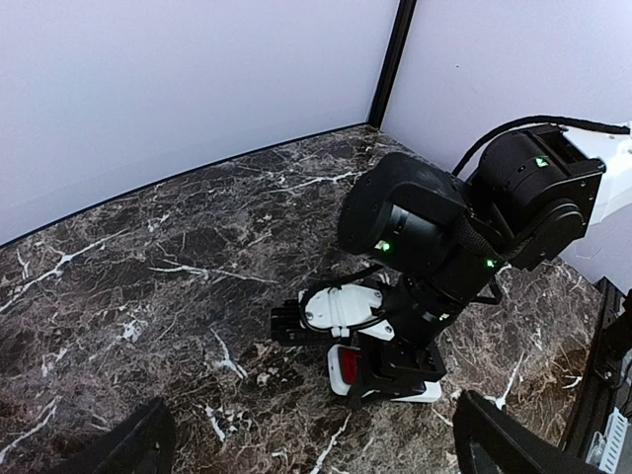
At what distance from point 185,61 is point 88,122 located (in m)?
0.178

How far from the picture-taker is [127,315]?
1.163 ft

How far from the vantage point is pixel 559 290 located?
0.505 meters

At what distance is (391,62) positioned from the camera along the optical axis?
2.598 ft

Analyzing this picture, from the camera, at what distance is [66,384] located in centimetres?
27.6

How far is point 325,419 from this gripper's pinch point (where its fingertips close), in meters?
0.255

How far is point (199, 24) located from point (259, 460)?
0.581 metres

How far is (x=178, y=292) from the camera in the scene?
39.3cm

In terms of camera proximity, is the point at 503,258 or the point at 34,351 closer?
the point at 503,258

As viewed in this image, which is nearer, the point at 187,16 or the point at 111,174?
the point at 187,16

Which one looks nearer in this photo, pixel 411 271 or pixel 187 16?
pixel 411 271

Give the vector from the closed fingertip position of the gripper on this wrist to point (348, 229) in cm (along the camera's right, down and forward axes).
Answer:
(2.4, -6.0, 13.0)

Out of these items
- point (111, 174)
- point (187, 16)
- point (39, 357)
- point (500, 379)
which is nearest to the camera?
point (39, 357)

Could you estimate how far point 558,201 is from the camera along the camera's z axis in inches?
6.44

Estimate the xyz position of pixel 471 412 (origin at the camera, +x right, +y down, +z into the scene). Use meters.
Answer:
(0.047, 0.050, 0.080)

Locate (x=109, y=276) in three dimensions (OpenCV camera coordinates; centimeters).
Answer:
(-25.7, 5.0, 38.6)

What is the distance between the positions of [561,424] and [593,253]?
0.456 metres

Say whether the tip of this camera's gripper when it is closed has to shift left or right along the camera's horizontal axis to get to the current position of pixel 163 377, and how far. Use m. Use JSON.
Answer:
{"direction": "left", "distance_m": 0.153}

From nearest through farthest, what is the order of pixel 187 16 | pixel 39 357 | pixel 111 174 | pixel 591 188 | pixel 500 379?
pixel 591 188 → pixel 39 357 → pixel 500 379 → pixel 187 16 → pixel 111 174

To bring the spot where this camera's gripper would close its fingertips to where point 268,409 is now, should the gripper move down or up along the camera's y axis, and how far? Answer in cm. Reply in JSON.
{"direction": "down", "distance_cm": 11.8}

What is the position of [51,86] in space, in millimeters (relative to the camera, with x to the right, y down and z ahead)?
(-348, -207, 337)

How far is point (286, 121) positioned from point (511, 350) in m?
0.609

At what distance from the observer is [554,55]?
500mm

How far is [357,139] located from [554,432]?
69.7cm

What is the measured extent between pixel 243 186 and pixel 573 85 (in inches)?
27.37

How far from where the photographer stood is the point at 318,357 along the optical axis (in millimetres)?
363

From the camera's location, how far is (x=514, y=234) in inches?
7.24
